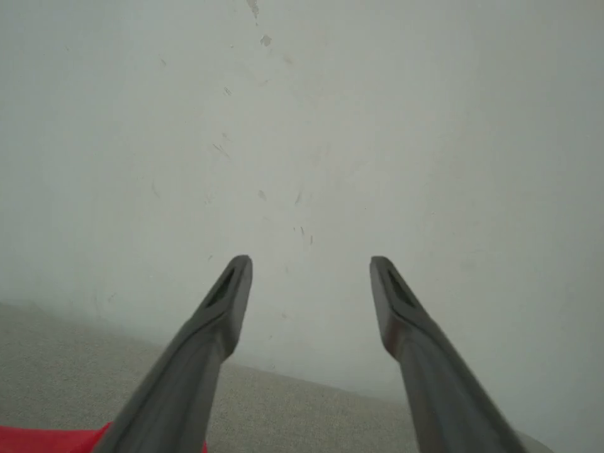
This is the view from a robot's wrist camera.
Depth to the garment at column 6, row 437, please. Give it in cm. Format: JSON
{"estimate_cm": 27}
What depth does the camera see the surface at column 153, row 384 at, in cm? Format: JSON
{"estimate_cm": 6}
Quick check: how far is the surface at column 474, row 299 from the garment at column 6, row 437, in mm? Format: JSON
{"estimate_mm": 587}
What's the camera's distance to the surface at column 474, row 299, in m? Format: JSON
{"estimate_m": 0.49}
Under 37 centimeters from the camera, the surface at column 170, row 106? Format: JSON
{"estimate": false}
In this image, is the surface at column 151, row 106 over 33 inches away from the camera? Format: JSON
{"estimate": false}
